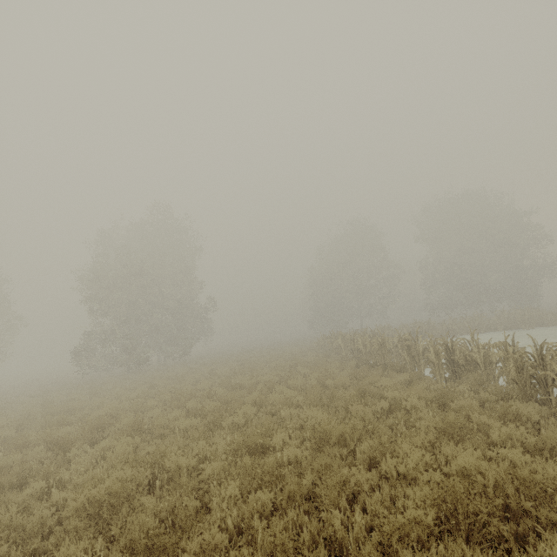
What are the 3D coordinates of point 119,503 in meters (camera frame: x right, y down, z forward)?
(-2.55, 3.61, 4.46)

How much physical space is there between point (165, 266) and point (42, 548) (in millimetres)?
27869

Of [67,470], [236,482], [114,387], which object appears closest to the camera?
[236,482]

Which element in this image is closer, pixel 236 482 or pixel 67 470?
pixel 236 482

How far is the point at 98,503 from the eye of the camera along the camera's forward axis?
4461 mm

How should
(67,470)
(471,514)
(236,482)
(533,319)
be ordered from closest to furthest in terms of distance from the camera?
1. (471,514)
2. (236,482)
3. (67,470)
4. (533,319)

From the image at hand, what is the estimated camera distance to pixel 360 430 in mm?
5871

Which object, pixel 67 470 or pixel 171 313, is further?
pixel 171 313

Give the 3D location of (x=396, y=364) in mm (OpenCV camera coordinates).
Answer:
(5094, 3703, 12031)

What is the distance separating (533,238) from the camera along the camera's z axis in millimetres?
33469

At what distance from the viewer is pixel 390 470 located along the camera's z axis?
14.4ft

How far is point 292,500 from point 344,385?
6.65 metres

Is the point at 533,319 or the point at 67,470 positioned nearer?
the point at 67,470

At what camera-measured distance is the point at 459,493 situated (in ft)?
10.9

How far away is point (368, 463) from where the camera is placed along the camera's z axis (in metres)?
5.13

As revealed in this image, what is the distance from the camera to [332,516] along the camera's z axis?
3816 millimetres

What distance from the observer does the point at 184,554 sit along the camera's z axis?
3.07 metres

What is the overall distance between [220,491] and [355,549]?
2.48 meters

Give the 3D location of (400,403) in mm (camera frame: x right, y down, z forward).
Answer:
(3283, 3353, 7477)
